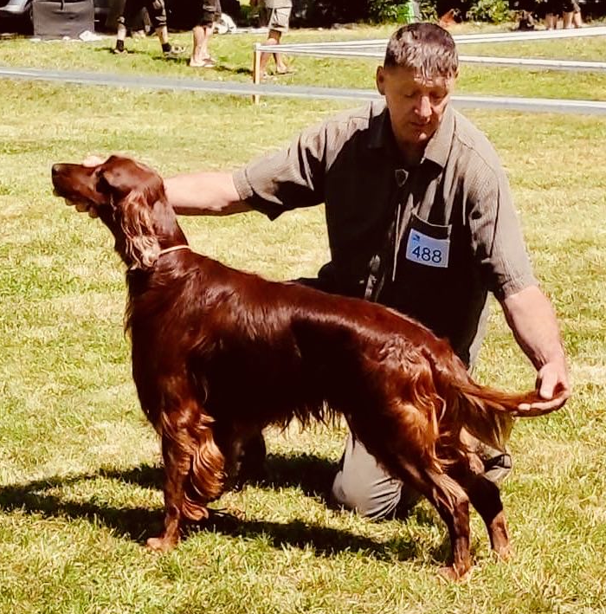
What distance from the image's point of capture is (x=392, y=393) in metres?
3.37

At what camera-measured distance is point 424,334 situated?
3.42m

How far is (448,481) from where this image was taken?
351 centimetres

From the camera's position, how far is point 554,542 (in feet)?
12.5

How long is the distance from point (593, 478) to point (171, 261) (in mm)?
1795

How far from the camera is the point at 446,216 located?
3.68m

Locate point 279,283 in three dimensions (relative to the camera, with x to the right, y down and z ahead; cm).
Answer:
(-7, -7, 357)

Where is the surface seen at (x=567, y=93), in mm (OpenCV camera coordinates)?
(3167, -2550, 14549)

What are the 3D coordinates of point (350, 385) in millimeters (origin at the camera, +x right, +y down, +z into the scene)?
(133, 222, 3435)

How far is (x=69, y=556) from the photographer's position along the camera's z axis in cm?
364

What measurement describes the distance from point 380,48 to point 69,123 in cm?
523

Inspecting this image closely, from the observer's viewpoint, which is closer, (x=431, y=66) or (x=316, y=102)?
(x=431, y=66)

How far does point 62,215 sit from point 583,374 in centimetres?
412

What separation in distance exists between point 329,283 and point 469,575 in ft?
3.54

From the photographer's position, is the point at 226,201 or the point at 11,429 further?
the point at 11,429

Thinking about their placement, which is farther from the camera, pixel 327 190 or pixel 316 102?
pixel 316 102

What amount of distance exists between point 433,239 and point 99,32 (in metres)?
19.8

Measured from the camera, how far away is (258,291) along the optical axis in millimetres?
3503

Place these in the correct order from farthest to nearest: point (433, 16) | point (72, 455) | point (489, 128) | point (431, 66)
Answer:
point (433, 16)
point (489, 128)
point (72, 455)
point (431, 66)

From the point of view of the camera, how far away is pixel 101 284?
6686mm

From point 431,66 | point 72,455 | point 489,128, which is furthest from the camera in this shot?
point 489,128

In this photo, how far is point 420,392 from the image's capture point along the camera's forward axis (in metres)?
3.38

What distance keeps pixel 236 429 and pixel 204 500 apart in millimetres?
252
